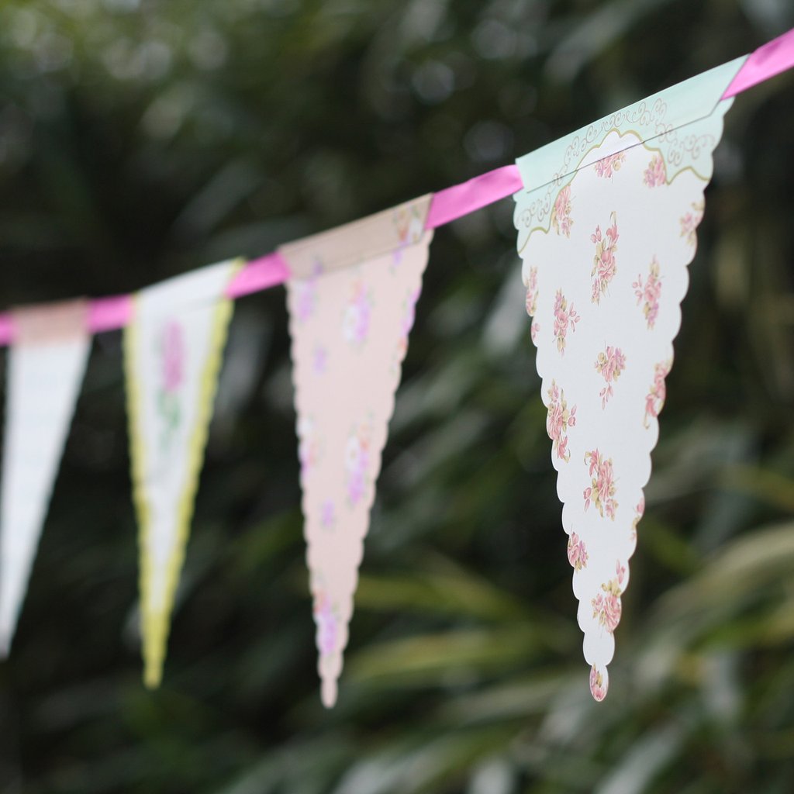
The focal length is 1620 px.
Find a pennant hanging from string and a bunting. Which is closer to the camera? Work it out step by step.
Pennant hanging from string: pixel (615, 316), depth ≈ 66.5 cm
Bunting: pixel (349, 391), depth ≈ 81.3 cm
Comparison: 66.5 < 81.3
Closer: pennant hanging from string
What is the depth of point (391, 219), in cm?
78.0
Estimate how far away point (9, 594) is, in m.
1.086
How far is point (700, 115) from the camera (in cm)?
63.9
